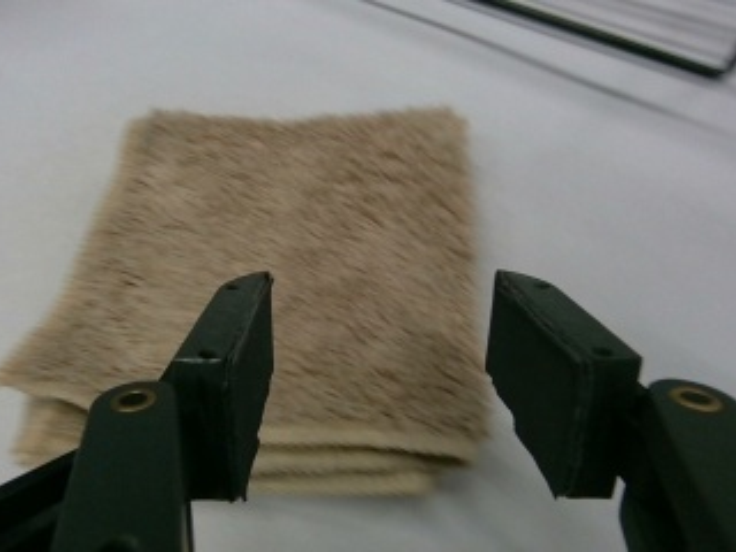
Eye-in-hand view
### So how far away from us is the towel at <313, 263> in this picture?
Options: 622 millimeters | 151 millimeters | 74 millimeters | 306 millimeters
151 millimeters

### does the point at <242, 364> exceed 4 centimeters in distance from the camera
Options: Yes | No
Yes

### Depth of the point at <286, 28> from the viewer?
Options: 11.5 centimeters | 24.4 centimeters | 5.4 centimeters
24.4 centimeters

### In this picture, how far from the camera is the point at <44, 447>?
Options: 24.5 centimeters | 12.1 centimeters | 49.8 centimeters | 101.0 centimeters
12.1 centimeters

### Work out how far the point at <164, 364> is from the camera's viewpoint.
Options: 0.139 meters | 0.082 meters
0.139 meters

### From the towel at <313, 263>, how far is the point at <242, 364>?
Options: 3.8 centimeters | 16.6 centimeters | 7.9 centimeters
7.9 centimeters

